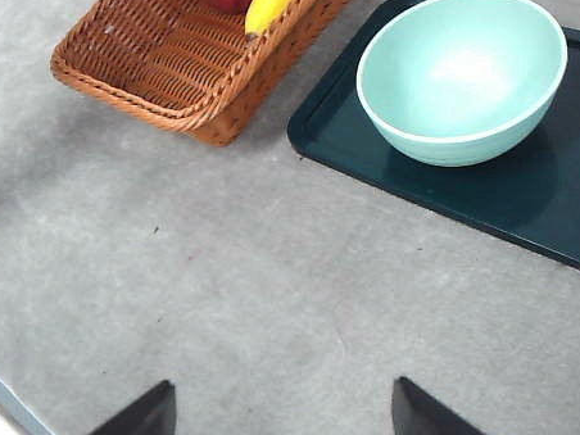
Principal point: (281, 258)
Query: where is the yellow banana relative to the camera? answer as x, y, z in cm, using x forward, y left, z up.
Result: [44.7, 1.3, 19.1]
